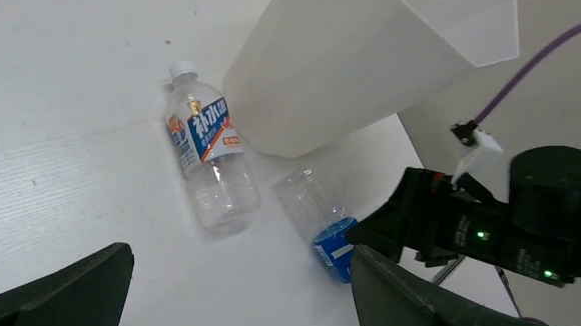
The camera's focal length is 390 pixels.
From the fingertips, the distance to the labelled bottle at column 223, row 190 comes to 11.5in.
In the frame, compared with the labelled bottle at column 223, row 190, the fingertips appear lower.
